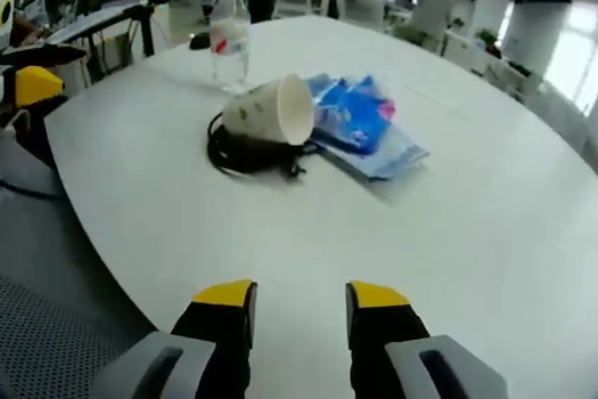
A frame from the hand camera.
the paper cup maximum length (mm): 95
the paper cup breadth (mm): 54
